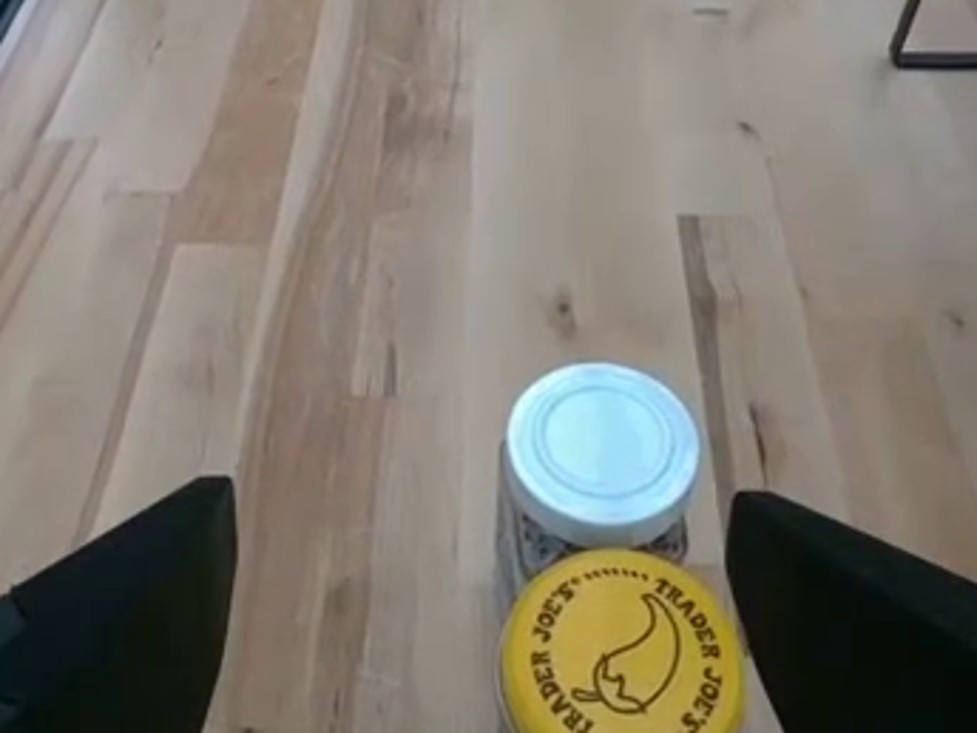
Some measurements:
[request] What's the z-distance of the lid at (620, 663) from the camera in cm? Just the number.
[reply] 18.1
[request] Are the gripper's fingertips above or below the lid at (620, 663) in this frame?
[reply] above
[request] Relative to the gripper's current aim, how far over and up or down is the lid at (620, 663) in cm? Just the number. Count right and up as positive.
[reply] 3.3, -6.2
